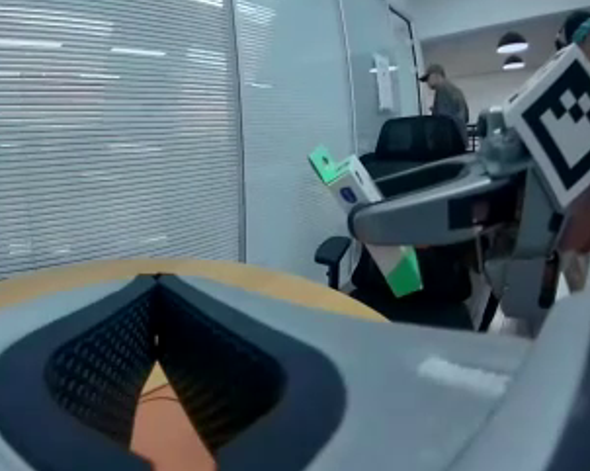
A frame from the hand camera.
Which is the more faraway one, the held package at (395,264) or point (188,139)? Answer in a sentence. -> My answer is point (188,139).
I'm trying to figure out how much farther back point (407,133) is than point (157,395). Any idea? In meters, please. Tell me briefly. -> 0.97 meters.
Estimate the camera's range to point (262,114). In meters, please. Answer in a sentence. -> It's about 1.43 meters away.
